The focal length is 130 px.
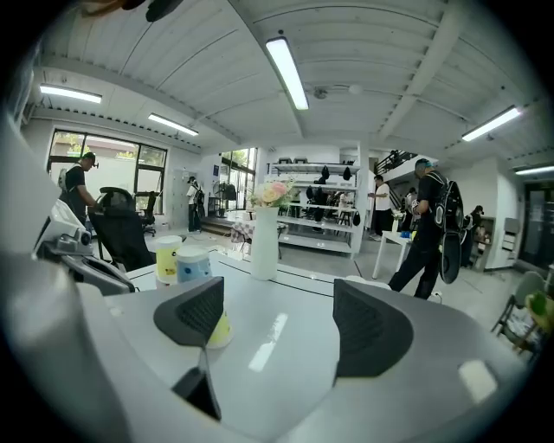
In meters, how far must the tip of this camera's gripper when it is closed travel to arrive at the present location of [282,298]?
0.277

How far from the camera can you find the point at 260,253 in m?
0.399

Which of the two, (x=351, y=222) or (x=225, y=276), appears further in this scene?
(x=351, y=222)

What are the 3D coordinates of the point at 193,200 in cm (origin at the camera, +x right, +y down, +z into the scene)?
(-235.9, -42.5, 329.8)

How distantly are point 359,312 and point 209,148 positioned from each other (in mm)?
5445

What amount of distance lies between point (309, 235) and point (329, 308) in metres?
3.232

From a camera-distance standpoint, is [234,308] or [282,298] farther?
[282,298]

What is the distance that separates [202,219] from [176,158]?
2323 mm

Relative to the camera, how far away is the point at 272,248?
404mm

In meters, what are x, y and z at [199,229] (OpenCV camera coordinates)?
(-2.316, 0.425, 3.544)

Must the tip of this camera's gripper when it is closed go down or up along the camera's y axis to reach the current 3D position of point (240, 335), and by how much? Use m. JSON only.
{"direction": "down", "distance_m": 0.178}

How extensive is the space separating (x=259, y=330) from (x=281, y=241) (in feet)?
9.078

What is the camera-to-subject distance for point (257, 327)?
0.719ft

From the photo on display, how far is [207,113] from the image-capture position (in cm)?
223.0

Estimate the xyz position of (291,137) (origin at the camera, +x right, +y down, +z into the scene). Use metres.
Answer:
(0.368, -2.098, 3.191)

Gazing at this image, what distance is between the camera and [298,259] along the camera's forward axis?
7.852 ft

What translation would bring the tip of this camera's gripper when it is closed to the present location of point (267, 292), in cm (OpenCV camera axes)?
(-2.0, 16.7, 23.3)

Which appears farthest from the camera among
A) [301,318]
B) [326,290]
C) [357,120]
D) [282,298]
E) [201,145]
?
[201,145]

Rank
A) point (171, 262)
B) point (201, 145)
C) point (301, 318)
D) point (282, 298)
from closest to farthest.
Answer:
1. point (171, 262)
2. point (301, 318)
3. point (282, 298)
4. point (201, 145)

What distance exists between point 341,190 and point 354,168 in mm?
556

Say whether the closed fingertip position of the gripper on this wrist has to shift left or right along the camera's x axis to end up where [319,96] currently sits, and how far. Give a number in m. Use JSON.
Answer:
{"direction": "right", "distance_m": 0.584}

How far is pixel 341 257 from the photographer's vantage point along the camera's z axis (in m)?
2.510

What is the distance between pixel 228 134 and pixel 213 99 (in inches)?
52.05

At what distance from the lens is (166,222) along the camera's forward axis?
3286mm

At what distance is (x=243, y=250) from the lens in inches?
102.40

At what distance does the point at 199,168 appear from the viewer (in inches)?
175.22

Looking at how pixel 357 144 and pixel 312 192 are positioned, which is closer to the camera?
pixel 312 192
